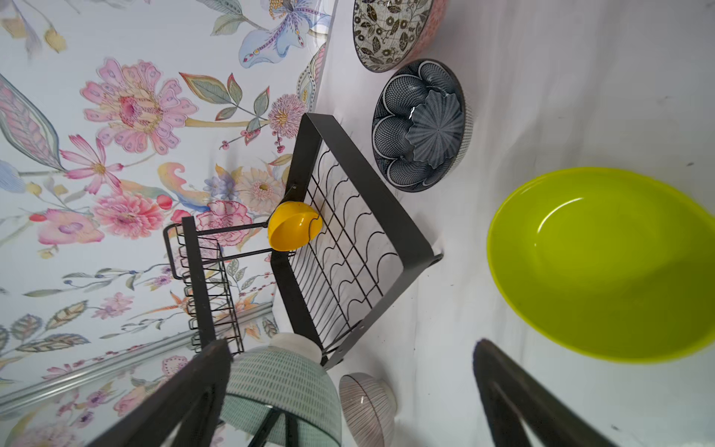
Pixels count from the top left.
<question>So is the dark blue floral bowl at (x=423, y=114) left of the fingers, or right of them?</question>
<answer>right</answer>
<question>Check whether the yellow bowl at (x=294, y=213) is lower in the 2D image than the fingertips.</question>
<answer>no</answer>
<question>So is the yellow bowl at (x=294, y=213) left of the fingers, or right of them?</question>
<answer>left</answer>
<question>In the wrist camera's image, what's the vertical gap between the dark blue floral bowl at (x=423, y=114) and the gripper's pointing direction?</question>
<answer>up 54 mm</answer>
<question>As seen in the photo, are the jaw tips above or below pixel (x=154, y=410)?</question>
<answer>above</answer>
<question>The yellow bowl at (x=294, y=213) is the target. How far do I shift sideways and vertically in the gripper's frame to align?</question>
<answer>left 93 mm; down 119 mm</answer>
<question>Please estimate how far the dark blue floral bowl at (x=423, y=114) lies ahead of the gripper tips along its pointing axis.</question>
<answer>about 233 mm</answer>
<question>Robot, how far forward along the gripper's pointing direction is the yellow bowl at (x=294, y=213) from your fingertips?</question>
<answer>about 348 mm</answer>
